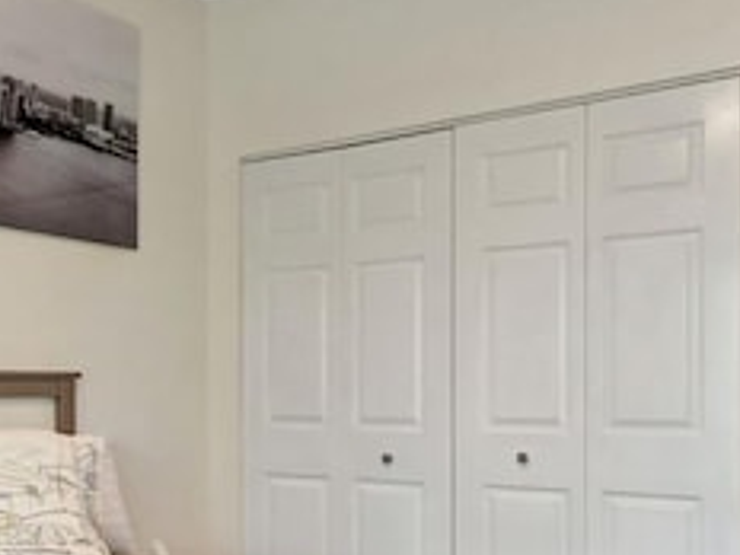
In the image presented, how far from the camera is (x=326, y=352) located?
332 centimetres

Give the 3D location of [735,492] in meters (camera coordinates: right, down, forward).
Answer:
(1.02, 0.61, 2.54)

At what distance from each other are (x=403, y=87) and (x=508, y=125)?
0.43 meters

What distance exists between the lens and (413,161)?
319cm

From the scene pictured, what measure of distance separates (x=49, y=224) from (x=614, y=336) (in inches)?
70.3

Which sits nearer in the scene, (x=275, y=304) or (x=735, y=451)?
(x=735, y=451)

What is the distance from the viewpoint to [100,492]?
2531 millimetres

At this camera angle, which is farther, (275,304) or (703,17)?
(275,304)

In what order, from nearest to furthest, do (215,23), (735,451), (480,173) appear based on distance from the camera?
(735,451) < (480,173) < (215,23)

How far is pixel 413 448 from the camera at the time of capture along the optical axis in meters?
3.11

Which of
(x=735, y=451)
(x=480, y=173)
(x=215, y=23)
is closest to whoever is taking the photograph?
(x=735, y=451)

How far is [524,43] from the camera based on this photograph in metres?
3.00

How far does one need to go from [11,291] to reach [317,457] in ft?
3.99

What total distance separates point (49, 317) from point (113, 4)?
44.3 inches

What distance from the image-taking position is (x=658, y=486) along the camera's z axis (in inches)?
105

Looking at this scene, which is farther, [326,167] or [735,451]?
[326,167]

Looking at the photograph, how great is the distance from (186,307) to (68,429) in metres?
0.74

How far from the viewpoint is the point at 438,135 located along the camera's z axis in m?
3.15

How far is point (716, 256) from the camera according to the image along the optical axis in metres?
2.64

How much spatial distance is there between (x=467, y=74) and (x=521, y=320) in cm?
84

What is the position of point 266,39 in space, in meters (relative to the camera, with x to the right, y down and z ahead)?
(-0.40, -0.89, 3.55)

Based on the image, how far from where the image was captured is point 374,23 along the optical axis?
3308 millimetres

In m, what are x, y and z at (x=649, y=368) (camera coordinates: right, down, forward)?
(0.82, 0.28, 2.71)
